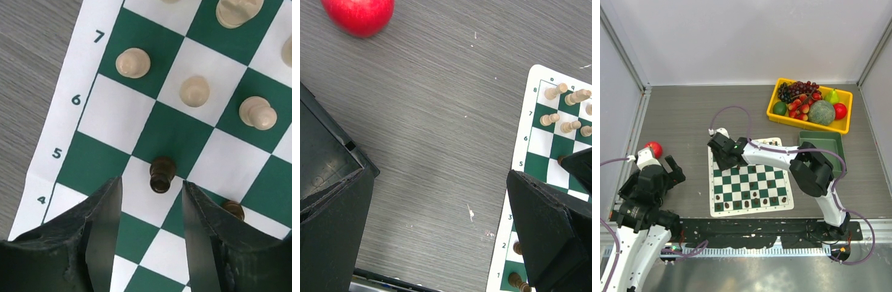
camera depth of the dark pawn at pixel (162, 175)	150 millimeters
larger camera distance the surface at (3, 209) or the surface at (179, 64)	the surface at (3, 209)
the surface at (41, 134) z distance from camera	177 millimeters
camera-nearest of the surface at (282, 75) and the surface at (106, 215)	the surface at (106, 215)
